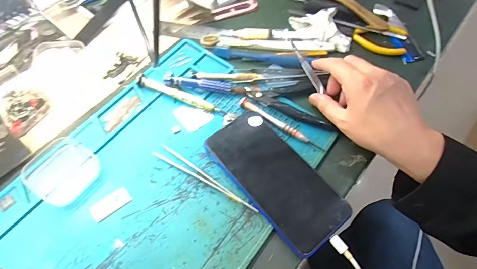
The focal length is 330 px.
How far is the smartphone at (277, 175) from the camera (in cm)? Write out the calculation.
Opposite edges: (222, 128), (331, 236)
Real span parallel to the image plane ≈ 16.6 cm
Apparent span = √((331 - 222)² + (236 - 128)²) = 153 px
Depth = focal length · real span / apparent span = 330 · 16.6 / 153 = 35.8 cm
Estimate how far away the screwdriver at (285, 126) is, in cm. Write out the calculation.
Opposite edges: (240, 99), (323, 151)
Real span parallel to the image plane ≈ 11.6 cm
Apparent span = √((323 - 240)² + (151 - 99)²) = 98 px
Depth = focal length · real span / apparent span = 330 · 11.6 / 98 = 39.1 cm
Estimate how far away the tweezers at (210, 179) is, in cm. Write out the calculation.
Opposite edges: (151, 152), (258, 211)
Real span parallel to the image plane ≈ 13.3 cm
Apparent span = √((258 - 151)² + (211 - 152)²) = 122 px
Depth = focal length · real span / apparent span = 330 · 13.3 / 122 = 36.0 cm
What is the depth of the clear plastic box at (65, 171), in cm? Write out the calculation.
Opposite edges: (39, 198), (88, 148)
Real span parallel to the image plane ≈ 7.6 cm
Apparent span = √((88 - 39)² + (198 - 148)²) = 70 px
Depth = focal length · real span / apparent span = 330 · 7.6 / 70 = 35.8 cm
